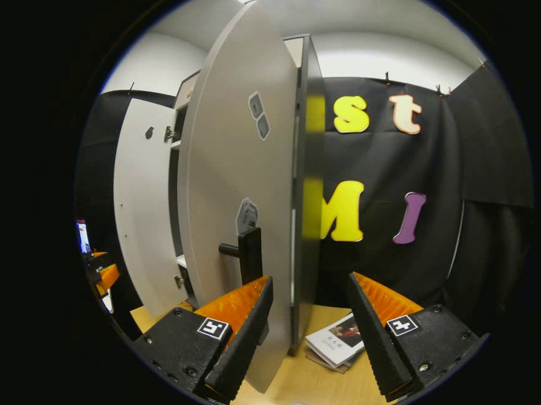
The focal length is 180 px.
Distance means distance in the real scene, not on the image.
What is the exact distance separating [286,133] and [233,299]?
287 mm

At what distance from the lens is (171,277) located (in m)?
0.54

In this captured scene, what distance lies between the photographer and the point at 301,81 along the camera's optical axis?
1.004 feet

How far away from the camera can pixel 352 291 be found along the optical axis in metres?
0.12

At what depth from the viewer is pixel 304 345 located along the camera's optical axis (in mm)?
422

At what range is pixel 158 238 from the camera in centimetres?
52.2

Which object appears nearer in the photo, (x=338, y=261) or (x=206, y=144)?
(x=206, y=144)

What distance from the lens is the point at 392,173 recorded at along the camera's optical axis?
70.9 cm

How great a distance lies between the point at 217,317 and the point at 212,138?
6.50 inches

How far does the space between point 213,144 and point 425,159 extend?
94.8 cm

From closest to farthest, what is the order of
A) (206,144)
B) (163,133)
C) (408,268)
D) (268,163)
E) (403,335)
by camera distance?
(403,335) < (206,144) < (268,163) < (163,133) < (408,268)

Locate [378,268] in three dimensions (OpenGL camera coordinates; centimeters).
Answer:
(54.9, -39.1, -76.6)

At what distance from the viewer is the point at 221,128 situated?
0.545 feet

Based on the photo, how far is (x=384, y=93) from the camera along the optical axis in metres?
0.66

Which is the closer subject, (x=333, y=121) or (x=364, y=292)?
(x=364, y=292)

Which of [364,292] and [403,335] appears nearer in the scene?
[403,335]

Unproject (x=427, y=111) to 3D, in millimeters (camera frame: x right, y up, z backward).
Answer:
(812, 623, -566)

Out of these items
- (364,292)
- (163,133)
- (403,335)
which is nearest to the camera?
(403,335)

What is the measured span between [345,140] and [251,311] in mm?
885

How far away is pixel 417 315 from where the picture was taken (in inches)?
2.01

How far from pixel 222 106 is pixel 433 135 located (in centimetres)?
102.0

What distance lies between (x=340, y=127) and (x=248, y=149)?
2.505 ft

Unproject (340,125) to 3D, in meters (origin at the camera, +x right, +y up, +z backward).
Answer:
(0.326, 0.447, -0.783)
